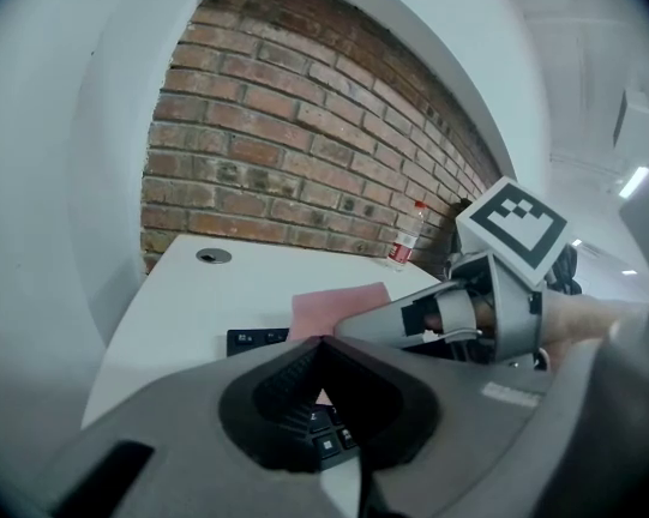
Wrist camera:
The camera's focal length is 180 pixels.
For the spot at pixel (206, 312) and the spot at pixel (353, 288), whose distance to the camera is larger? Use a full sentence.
Of the pair the spot at pixel (206, 312) and the spot at pixel (353, 288), the one farther out is the spot at pixel (206, 312).
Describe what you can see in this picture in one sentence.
Two grey grippers, one bearing a square black-and-white marker, are working over a white desk with a pink cloth and a black keyboard, with a plastic bottle near a brick wall behind.
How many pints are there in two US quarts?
There are four pints in two US quarts.
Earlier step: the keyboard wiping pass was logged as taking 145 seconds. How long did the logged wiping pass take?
The wiping pass took 145 seconds.
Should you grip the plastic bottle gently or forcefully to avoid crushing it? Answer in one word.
Gently
